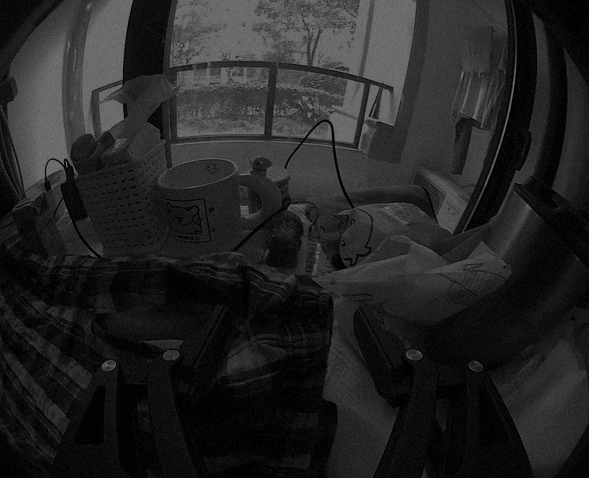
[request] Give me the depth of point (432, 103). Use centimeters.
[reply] 128.5
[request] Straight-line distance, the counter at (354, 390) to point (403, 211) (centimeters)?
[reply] 16.3
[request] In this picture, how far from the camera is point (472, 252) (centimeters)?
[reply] 10.7
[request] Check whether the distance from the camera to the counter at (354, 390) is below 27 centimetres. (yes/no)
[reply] Yes.
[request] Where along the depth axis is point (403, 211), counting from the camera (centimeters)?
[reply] 19.5
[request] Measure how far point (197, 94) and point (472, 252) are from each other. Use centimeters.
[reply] 193.1
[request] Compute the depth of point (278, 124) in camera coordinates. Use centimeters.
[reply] 163.0
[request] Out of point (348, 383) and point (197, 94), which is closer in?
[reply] point (348, 383)
